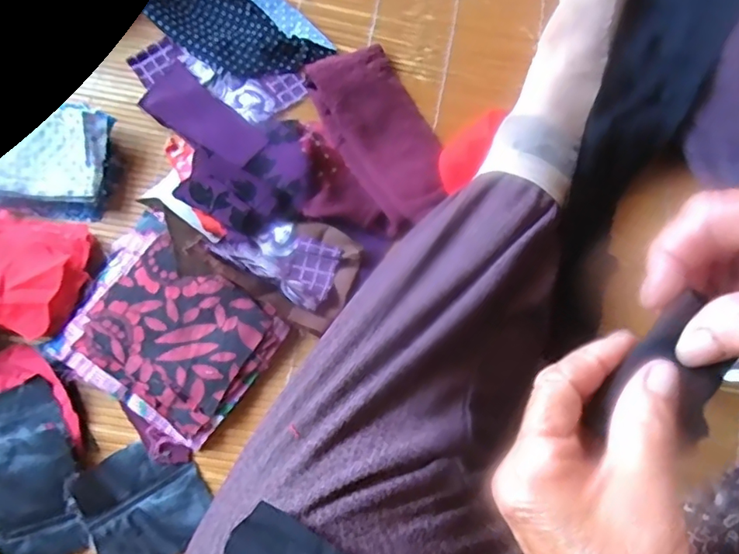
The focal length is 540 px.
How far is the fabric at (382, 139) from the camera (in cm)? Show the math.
Endpoints: (327, 57), (425, 215)
Actual size ≈ 14.0 cm
Apparent size = √((425 − 327)² + (215 − 57)²) = 186 px
Distance from the camera = focal length × actual size / apparent size = 540 × 14.0 / 186 = 40.6 cm
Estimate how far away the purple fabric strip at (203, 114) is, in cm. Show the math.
Endpoints: (155, 80), (252, 158)
Actual size ≈ 9.3 cm
Apparent size = √((252 − 155)² + (158 − 80)²) = 124 px
Distance from the camera = focal length × actual size / apparent size = 540 × 9.3 / 124 = 40.5 cm
